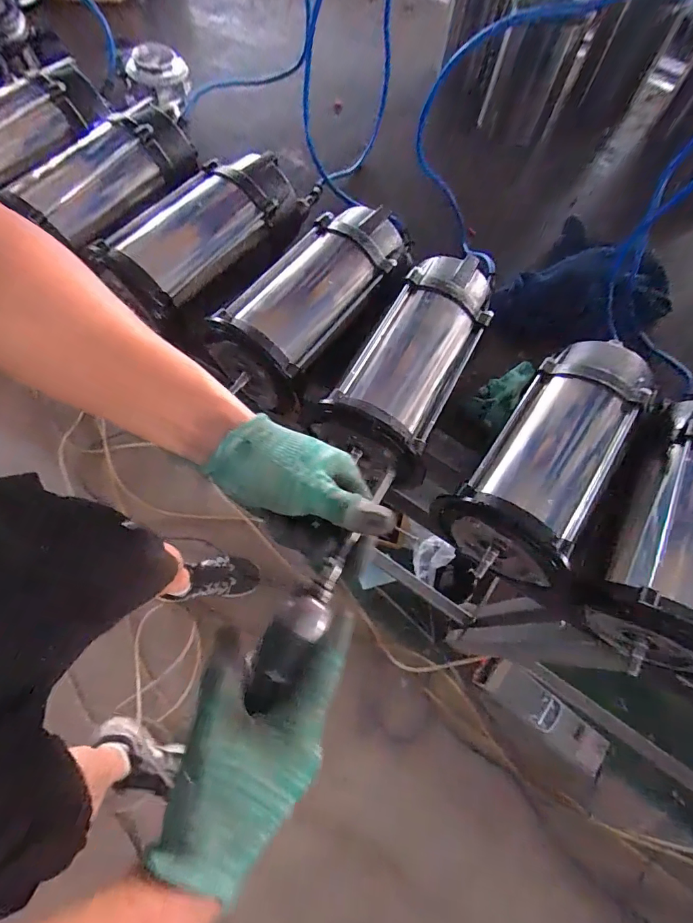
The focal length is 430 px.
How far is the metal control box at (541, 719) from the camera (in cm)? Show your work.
Opposite edges: (486, 665), (602, 765)
Actual size ~ 38.0 cm
Apparent size = sqrt((602 - 486)**2 + (765 - 665)**2) = 153 px
Distance = focal length * actual size / apparent size = 430 * 38.0 / 153 = 106.8 cm
